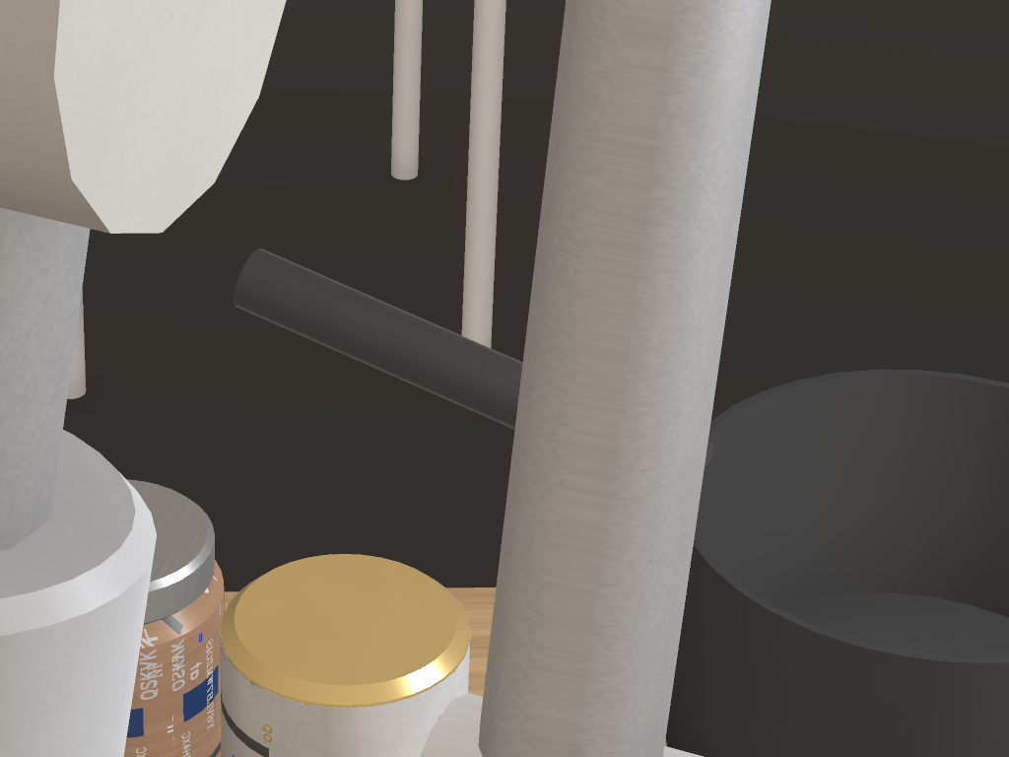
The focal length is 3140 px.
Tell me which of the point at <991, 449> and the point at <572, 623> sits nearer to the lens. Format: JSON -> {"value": "point at <572, 623>"}
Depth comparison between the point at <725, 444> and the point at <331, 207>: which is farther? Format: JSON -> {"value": "point at <331, 207>"}
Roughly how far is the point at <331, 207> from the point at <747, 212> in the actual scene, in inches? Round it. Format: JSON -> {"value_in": 17}
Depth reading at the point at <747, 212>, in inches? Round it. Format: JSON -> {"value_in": 127}
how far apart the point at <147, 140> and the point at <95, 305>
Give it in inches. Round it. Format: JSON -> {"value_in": 106}
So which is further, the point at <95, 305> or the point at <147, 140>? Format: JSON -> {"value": "point at <95, 305>"}
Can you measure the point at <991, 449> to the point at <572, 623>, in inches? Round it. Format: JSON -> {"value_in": 15}
